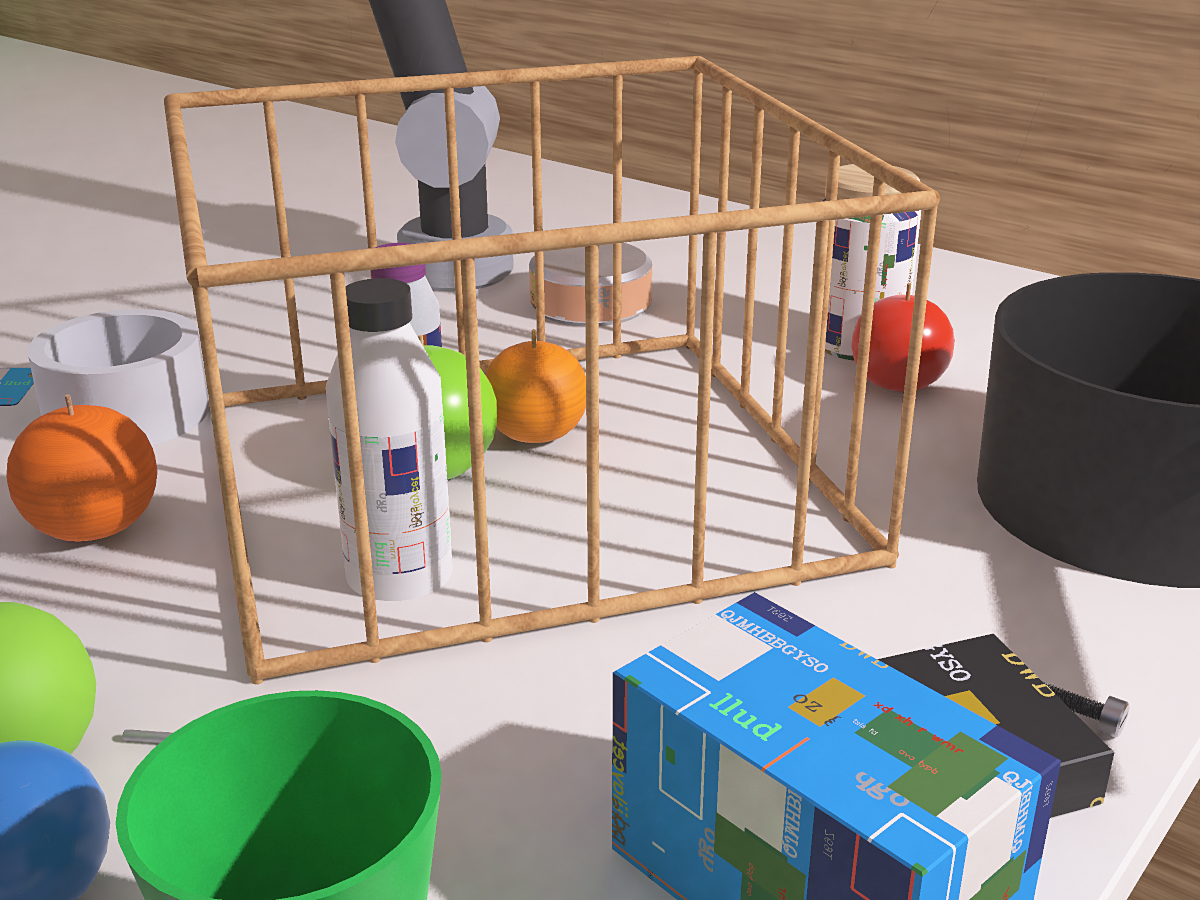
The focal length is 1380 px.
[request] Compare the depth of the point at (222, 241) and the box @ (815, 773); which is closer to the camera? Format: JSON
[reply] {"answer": "box @ (815, 773)"}
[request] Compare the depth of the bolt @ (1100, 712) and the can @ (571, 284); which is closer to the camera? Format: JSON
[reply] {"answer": "bolt"}
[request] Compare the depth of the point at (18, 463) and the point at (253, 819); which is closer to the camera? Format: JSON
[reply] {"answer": "point at (253, 819)"}
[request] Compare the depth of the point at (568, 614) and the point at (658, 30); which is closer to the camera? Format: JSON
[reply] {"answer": "point at (568, 614)"}
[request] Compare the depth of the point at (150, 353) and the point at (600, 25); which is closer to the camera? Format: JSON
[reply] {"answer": "point at (150, 353)"}
